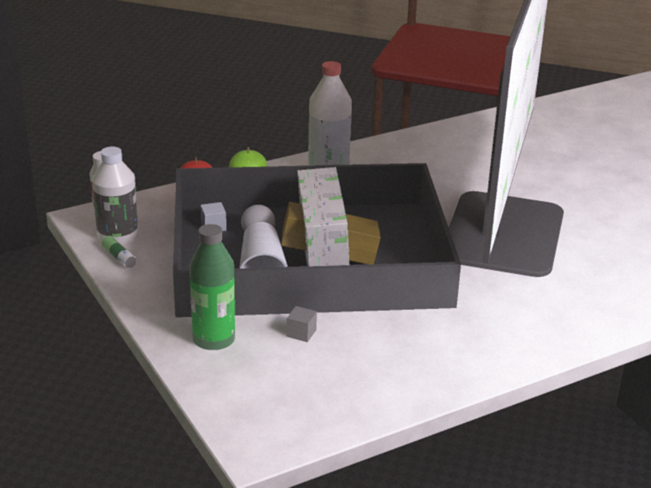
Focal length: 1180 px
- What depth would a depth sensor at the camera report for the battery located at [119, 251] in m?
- 1.76m
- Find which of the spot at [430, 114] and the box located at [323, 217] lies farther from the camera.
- The spot at [430, 114]
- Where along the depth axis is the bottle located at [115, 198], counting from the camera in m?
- 1.77m
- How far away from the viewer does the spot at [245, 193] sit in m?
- 1.89m
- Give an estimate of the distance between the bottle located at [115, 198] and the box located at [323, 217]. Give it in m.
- 0.32m
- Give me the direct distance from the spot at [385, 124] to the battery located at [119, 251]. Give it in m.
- 2.63m
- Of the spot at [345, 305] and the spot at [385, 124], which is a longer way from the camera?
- The spot at [385, 124]
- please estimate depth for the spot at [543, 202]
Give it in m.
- 1.93m
